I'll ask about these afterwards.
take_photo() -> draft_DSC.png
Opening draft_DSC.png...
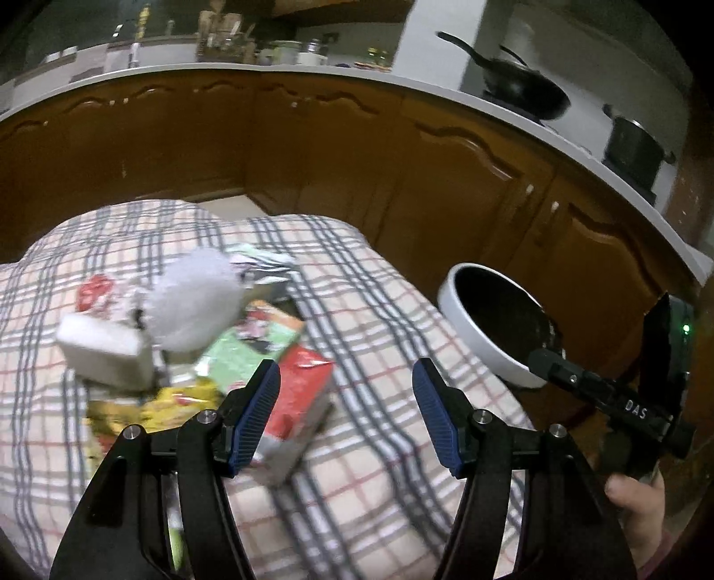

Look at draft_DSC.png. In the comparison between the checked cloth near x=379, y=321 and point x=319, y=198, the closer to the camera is the checked cloth near x=379, y=321.
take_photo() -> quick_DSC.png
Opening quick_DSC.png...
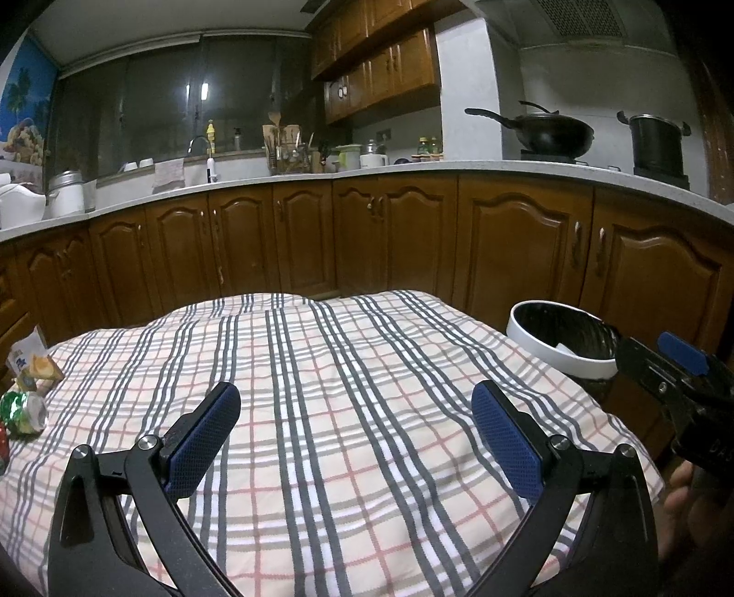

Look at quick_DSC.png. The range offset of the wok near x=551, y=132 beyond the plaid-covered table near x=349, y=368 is 296 mm.
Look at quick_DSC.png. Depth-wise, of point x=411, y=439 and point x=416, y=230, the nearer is point x=411, y=439.
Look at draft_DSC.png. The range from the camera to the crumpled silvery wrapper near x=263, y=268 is 219 mm.
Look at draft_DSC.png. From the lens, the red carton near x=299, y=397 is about 153 mm away.
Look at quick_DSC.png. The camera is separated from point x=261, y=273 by 1508 mm.
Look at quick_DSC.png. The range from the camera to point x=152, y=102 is 1298 mm.
